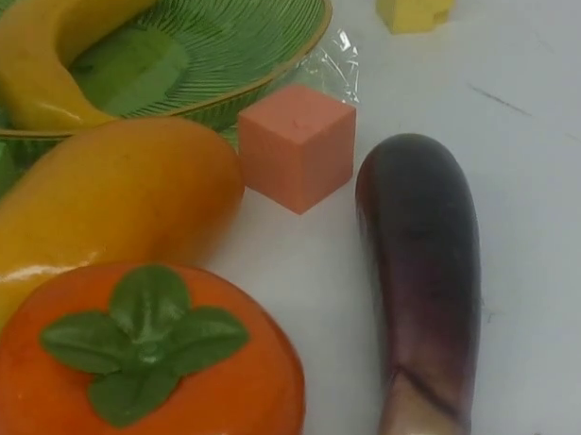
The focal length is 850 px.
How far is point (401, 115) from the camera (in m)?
0.423
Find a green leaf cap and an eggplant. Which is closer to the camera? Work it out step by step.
Green leaf cap: at (143, 344), depth: about 22.2 cm
Eggplant: at (415, 208), depth: about 30.0 cm
Compare the depths: 22.2 < 30.0
Closer: green leaf cap
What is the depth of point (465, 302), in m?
0.271
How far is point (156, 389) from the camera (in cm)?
21.2
